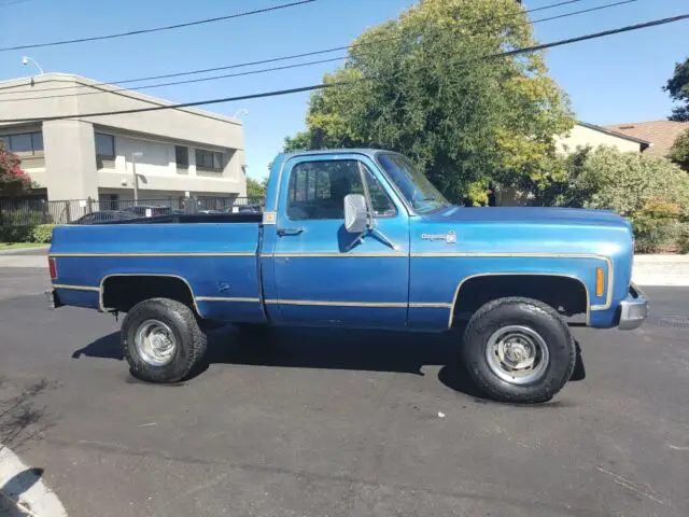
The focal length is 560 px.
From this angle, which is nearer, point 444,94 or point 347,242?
point 347,242

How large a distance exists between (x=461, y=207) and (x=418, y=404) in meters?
2.18

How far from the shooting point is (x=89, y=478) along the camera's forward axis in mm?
3602

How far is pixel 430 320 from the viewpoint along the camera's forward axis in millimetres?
4805

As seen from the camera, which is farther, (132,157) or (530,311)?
(132,157)

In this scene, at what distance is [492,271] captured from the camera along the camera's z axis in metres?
4.49

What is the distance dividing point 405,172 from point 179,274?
236cm

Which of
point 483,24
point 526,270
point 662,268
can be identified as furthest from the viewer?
point 483,24

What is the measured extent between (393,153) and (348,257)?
4.57 ft

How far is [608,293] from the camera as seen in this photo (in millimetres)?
4348

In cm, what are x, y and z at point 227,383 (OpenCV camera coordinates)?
(-114, 122, 540)

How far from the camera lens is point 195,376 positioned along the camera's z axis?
5668 millimetres

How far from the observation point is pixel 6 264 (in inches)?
727

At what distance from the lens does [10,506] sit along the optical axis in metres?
3.28

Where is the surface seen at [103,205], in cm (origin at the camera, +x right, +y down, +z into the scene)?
(-1306, -289, 3014)

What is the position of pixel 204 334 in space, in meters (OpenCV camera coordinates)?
(-1.40, 0.76, 5.53)

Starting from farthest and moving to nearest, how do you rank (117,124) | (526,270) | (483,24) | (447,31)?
(117,124) > (483,24) > (447,31) > (526,270)

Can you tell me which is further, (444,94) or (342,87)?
(342,87)

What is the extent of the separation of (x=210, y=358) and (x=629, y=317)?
4.29 meters

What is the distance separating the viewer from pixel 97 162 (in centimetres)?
3114

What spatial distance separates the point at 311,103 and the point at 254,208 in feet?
100

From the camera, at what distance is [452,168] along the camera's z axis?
14953mm

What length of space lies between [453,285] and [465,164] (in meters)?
10.5
